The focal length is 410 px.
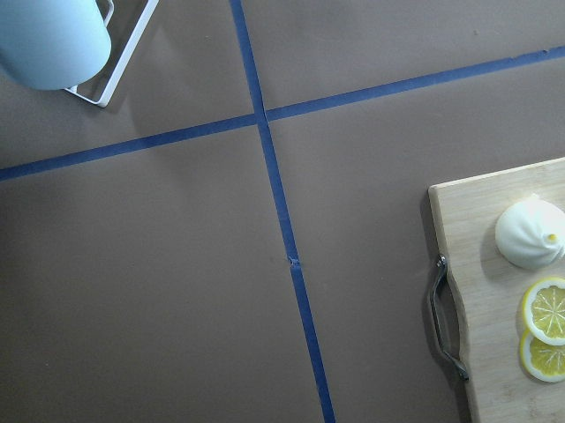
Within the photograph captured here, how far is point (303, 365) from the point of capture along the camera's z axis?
1.229 feet

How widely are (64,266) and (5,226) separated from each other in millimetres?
61

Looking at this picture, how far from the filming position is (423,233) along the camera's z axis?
37.5 centimetres

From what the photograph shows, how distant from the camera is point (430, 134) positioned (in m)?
0.37

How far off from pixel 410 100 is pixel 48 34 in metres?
0.28

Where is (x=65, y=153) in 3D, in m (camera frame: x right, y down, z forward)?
(-0.190, -0.053, 0.359)

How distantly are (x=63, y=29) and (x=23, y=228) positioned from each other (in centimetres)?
20.2

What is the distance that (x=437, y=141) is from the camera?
0.37m

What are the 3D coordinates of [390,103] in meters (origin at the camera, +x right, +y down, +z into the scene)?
(0.097, -0.099, 0.370)

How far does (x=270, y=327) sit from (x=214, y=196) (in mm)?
128

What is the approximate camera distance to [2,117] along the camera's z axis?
35.5 cm

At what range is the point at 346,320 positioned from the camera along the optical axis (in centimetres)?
37.5

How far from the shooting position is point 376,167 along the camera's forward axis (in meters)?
0.37

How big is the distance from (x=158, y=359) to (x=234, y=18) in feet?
1.02

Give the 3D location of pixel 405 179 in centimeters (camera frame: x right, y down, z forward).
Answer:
(11.1, -3.1, 37.2)

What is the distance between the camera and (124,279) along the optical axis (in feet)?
1.20

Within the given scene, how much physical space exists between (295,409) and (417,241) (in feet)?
0.62

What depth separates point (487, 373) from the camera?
36.9 centimetres
